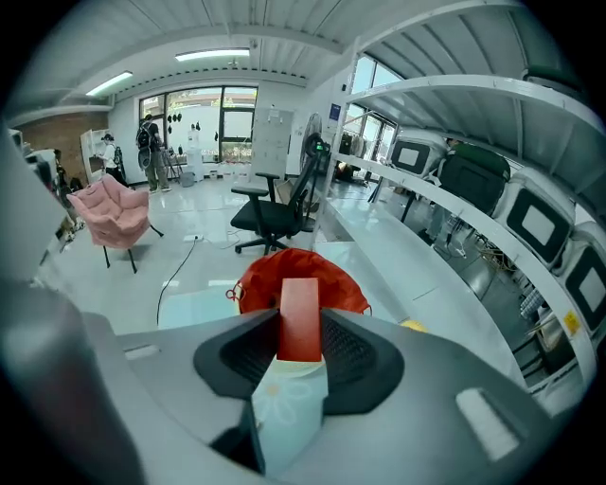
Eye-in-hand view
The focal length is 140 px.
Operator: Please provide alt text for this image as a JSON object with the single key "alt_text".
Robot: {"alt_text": "Wide-angle view from a gripper holding a red block in a bright room with chairs, white shelving and windows."}
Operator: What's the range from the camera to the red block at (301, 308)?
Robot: About 10.7 centimeters from the camera.
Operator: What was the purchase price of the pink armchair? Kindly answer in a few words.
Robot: The photo cannot show that.
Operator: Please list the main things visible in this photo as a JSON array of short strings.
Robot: ["pink armchair", "black office chair", "red block", "gripper jaws", "red fabric item", "white metal shelving", "windows", "ceiling lights", "standing person"]
